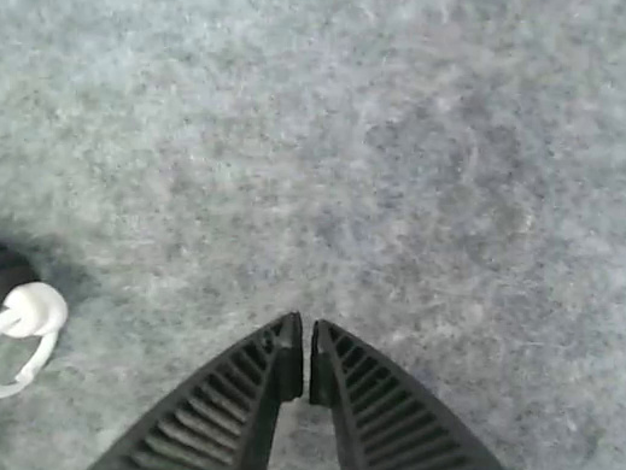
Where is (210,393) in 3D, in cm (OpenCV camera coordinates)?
(-1.9, 2.9, 10.1)

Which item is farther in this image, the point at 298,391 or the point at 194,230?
the point at 194,230

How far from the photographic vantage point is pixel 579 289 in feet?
0.451

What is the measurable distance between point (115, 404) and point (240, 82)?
0.287 ft

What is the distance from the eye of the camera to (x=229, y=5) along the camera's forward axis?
0.152 meters

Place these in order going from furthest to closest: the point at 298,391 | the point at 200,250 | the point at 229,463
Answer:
the point at 200,250 → the point at 298,391 → the point at 229,463

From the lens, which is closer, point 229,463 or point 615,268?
point 229,463

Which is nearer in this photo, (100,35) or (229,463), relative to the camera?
(229,463)

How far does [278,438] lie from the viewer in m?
0.132

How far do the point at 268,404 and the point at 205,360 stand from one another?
0.116 ft

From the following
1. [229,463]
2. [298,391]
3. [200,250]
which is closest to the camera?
[229,463]

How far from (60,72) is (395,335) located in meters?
0.111

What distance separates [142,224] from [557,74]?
0.388 feet

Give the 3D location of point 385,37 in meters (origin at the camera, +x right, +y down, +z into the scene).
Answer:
(0.020, -0.054, 0.149)

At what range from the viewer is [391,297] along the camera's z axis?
137 millimetres

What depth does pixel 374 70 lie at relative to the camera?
0.484 feet

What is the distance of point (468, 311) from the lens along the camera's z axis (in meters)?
0.137

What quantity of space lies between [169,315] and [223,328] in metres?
0.014

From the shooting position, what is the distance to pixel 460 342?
13.5 centimetres

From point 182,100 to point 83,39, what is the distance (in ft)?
0.103

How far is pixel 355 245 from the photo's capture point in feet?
0.459

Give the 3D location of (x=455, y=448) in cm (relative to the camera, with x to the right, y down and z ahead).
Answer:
(2.3, 3.5, 8.8)

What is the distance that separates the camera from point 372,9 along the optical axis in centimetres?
15.0
